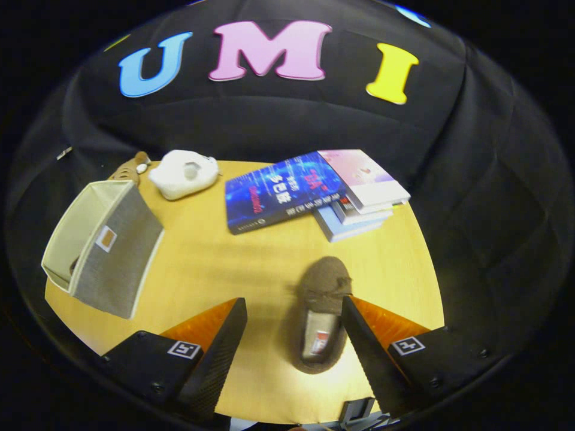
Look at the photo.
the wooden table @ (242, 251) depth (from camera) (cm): 39.7
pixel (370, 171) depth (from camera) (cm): 48.1
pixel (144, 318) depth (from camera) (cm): 24.9
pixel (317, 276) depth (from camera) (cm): 30.0
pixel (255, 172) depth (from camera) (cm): 50.2
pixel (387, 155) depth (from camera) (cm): 71.6
